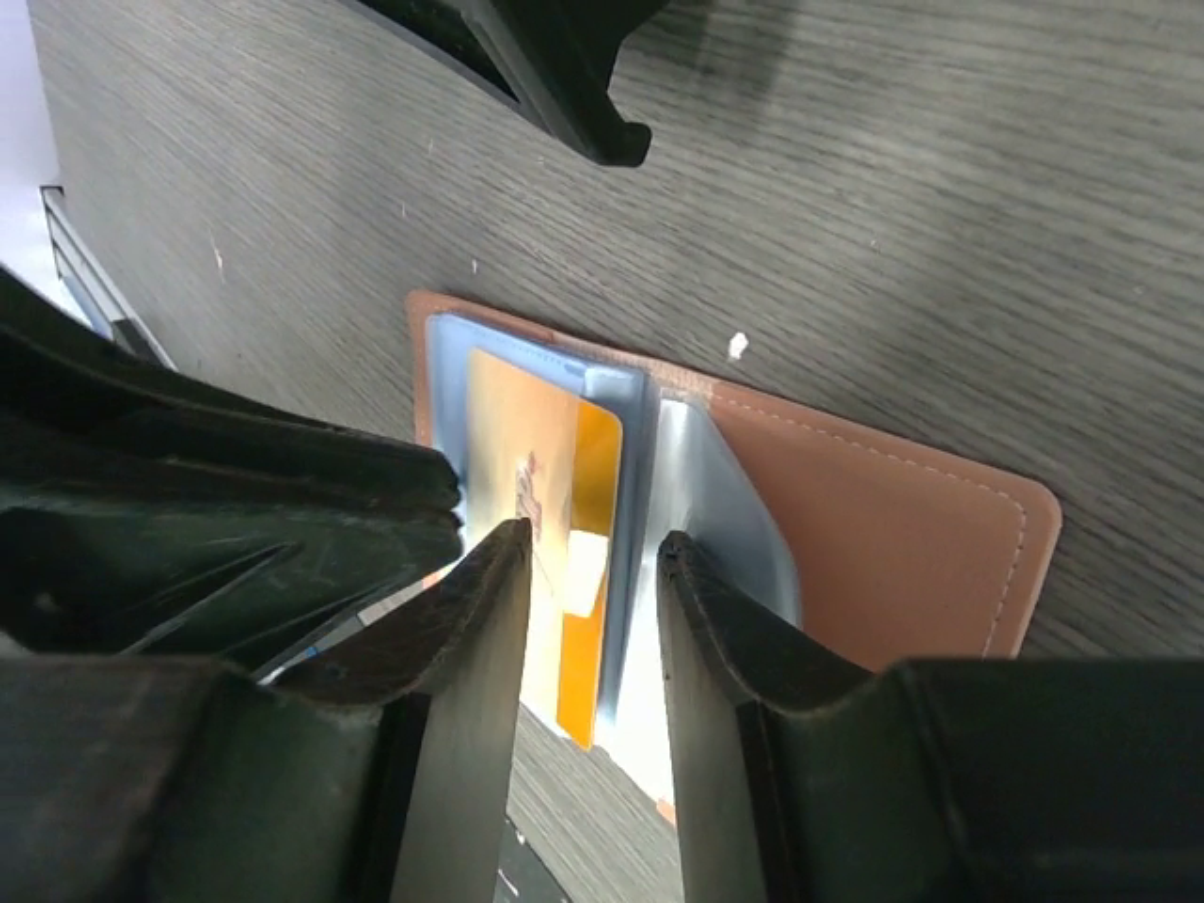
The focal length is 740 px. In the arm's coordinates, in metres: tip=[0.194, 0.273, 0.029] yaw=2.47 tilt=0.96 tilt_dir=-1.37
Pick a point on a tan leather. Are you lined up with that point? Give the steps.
Tan leather: pixel (922, 546)
Spot straight below the gripper: (603, 534)
Error right in the image ≈ 0.061 m
Error up in the image ≈ 0.017 m
Image right, in the arm's axes = (cos(yaw), sin(yaw)) = (cos(2.47), sin(2.47)) = (-0.783, 0.622)
Image up, in the arm's axes = (-sin(yaw), cos(yaw)) = (-0.622, -0.783)
Move = error right · image right + error up · image up = 0.061 · (-0.783, 0.622) + 0.017 · (-0.622, -0.783) = (-0.058, 0.025) m
Goal = tip + move = (0.194, 0.273) + (-0.058, 0.025) = (0.136, 0.298) m
Length of the move = √((-0.058)² + 0.025²) = 0.063 m
Lined up (within 0.02 m)? 0.063 ≥ 0.02, so no
